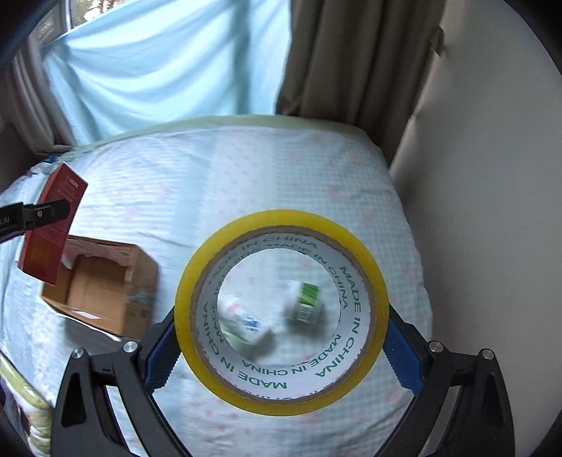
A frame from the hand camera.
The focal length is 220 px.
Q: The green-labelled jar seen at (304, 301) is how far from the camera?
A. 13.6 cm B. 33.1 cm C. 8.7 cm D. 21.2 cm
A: B
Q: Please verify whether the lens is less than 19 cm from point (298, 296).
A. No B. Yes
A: A
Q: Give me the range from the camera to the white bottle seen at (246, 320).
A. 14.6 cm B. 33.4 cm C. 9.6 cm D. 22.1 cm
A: B
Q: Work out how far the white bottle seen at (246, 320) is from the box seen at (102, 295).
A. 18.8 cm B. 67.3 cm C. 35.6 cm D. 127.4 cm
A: C
